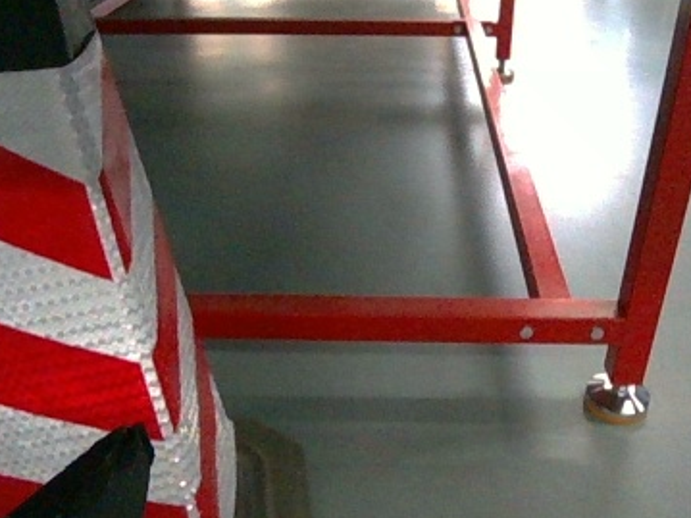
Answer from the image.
How far would I have to move to get from the spot at (162, 326) to the spot at (120, 374) in a straight line? Measure in centimeters. Format: JSON
Answer:
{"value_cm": 5.5}
How much distance lies between the spot at (639, 307) and the spot at (29, 143), point to point? Measure in centimeters. Format: JSON
Answer:
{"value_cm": 64.2}
distance from camera to the spot at (120, 374)? Measure in centimeters. Format: JSON
Answer:
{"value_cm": 53.6}
What's the spatial distance between the spot at (16, 391) and the spot at (176, 424)? Measure in centimeters. Format: JSON
Answer:
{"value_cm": 11.1}
Report the depth value at the spot at (16, 391). Measure in centimeters. Format: JSON
Answer:
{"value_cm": 52.9}
Please verify whether the lens is less than 30cm from the spot at (176, 424). Format: JSON
Answer:
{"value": false}
